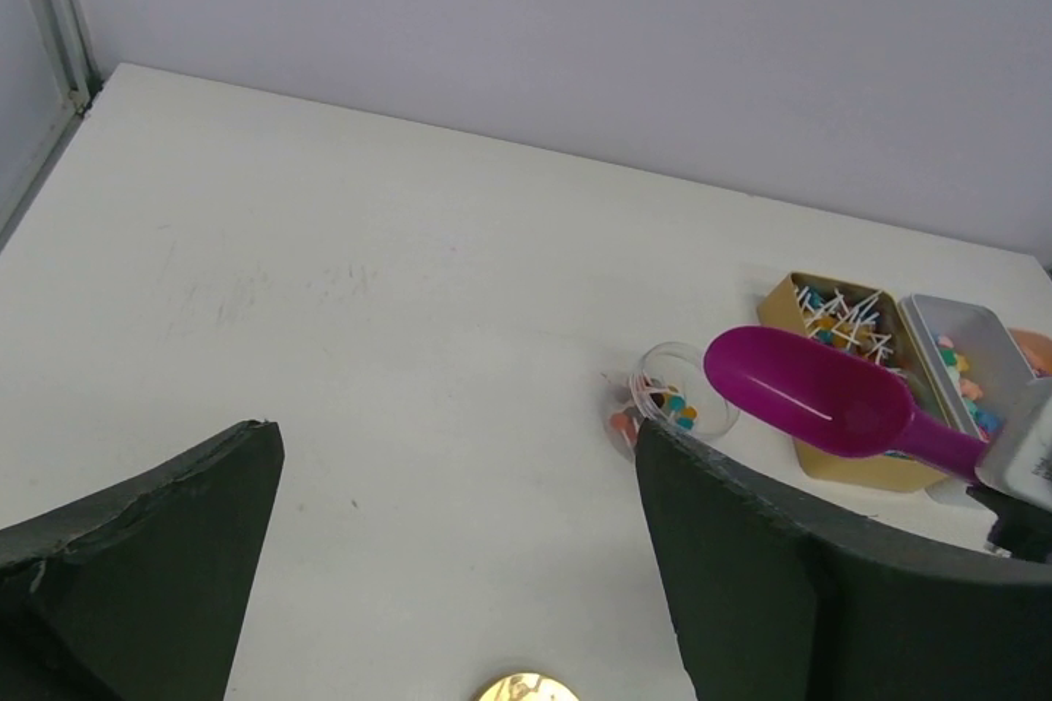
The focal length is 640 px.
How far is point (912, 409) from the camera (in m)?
0.34
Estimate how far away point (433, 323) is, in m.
0.53
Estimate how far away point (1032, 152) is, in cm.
68.5
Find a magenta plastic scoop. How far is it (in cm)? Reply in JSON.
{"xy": [820, 393], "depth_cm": 38.1}
